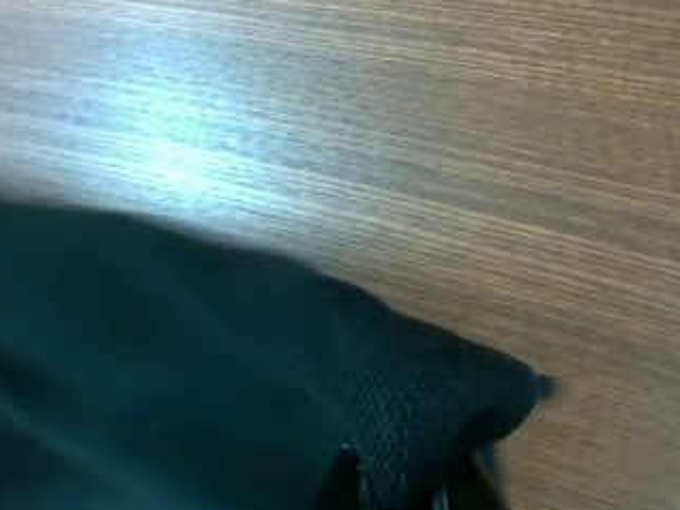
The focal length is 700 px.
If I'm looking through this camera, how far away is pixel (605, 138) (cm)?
about 26.1 cm

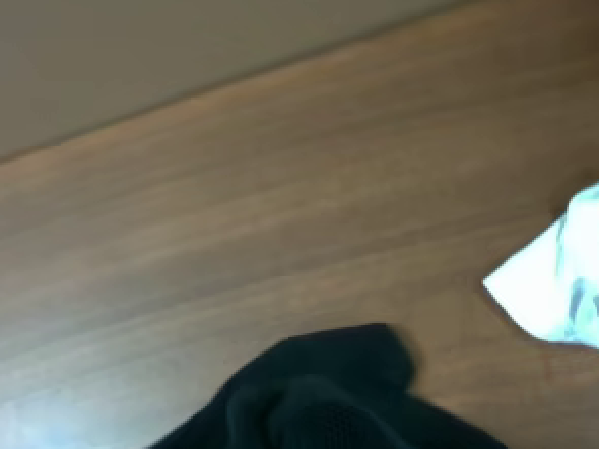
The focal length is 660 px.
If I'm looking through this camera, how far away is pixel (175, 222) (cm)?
about 66.1 cm

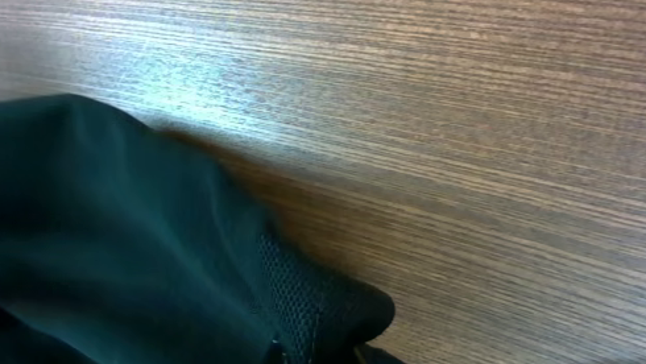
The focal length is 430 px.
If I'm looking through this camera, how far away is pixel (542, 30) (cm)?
about 17.6 cm

